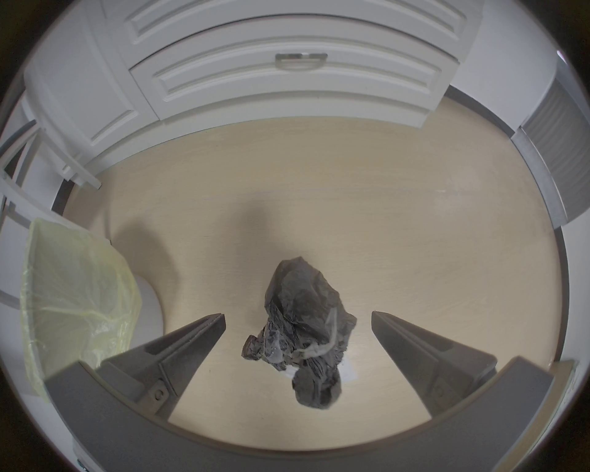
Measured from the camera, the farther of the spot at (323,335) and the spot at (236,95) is the spot at (236,95).
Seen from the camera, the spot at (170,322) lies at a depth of 8.7 inches.
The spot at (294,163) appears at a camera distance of 12.7 inches.
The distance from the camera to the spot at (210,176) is 12.6 inches.
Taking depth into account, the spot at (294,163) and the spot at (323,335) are 12.6 inches apart.
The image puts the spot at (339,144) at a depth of 13.5 inches.
